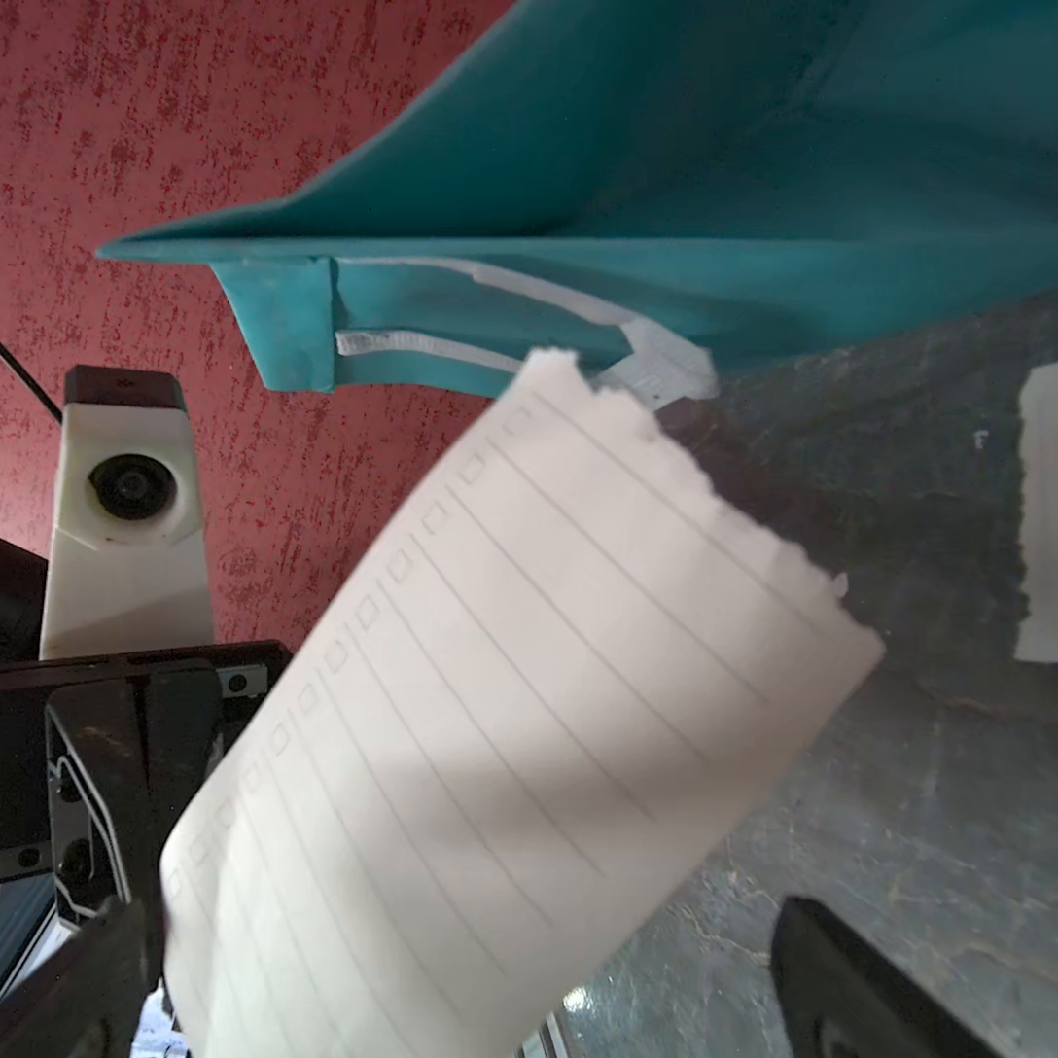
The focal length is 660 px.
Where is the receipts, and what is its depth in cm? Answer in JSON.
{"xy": [516, 728], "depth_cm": 9.5}
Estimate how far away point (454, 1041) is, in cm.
9.5
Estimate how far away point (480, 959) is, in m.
0.094
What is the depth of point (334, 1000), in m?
0.106
